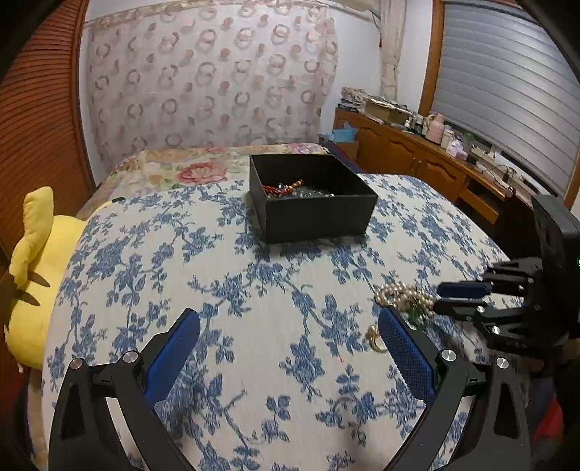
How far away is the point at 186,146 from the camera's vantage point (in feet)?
5.670

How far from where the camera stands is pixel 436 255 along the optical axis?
25.5 centimetres

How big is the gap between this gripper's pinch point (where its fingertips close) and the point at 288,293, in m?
0.065

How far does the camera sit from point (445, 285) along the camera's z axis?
183mm

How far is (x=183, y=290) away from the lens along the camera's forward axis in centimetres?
18.4

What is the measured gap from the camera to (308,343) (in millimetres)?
161

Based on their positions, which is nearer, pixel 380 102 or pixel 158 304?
pixel 158 304

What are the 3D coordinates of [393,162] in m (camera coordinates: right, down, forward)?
(0.790, -0.642, 1.489)

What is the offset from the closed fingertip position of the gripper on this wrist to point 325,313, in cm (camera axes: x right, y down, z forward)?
(3.1, 2.2, 5.2)

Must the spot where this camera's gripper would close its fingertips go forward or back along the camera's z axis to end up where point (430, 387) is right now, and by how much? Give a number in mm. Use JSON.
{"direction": "back", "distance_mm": 76}

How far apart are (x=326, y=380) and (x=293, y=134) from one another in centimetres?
222.6

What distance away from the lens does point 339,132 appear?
1.716 metres

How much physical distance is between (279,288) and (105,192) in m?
1.022

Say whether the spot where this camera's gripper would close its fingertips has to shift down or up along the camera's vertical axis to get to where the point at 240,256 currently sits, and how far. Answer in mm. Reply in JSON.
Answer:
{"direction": "up", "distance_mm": 25}

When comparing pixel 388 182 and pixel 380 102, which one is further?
pixel 380 102

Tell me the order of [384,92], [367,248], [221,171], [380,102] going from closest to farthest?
[367,248]
[221,171]
[380,102]
[384,92]

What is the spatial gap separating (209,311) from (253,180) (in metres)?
0.170

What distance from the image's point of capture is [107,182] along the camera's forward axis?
2.687 ft

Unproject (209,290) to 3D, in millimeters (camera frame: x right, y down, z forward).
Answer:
(-72, 39, 187)

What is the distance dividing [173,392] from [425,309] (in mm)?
227

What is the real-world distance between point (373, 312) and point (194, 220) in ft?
0.745

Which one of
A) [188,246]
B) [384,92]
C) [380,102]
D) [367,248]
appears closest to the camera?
[188,246]

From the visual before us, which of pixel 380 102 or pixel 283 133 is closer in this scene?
pixel 380 102

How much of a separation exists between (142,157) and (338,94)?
191.5cm

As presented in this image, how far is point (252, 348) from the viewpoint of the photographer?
6.03 inches

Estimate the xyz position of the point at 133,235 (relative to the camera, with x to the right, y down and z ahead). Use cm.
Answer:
(-19.5, -1.4, 22.8)

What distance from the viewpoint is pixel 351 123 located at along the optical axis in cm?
181.4
